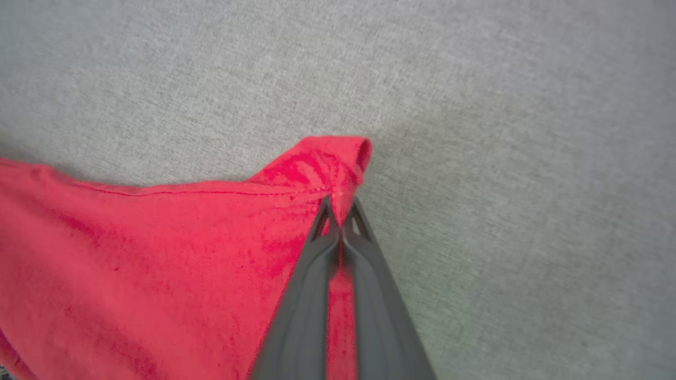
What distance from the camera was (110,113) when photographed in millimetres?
146

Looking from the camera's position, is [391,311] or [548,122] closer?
[391,311]

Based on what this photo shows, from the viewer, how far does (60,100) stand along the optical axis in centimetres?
15.1

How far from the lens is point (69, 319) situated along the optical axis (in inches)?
5.56

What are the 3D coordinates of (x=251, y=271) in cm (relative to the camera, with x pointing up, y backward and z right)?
(-4.4, -13.4, -4.4)

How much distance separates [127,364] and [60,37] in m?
0.204

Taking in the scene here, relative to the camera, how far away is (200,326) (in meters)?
0.135

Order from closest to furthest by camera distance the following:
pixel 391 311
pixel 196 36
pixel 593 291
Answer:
pixel 391 311 → pixel 593 291 → pixel 196 36

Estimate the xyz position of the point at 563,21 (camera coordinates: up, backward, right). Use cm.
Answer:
(8.7, -12.8, 11.8)

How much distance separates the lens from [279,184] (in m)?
0.131

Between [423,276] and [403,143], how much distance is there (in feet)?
0.215

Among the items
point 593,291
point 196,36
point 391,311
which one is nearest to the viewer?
point 391,311

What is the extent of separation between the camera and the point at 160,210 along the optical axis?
0.447 feet

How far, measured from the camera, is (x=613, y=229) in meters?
0.118

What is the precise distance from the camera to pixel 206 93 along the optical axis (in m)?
0.140

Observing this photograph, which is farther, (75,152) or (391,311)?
(75,152)

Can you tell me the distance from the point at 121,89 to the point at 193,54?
0.048m

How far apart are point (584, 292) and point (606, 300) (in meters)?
0.012

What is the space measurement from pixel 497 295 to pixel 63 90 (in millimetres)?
272

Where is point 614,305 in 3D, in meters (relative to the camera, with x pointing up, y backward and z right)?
(-0.057, -0.117, 0.134)

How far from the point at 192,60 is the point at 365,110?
0.101 metres

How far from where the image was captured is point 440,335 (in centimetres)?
12.3
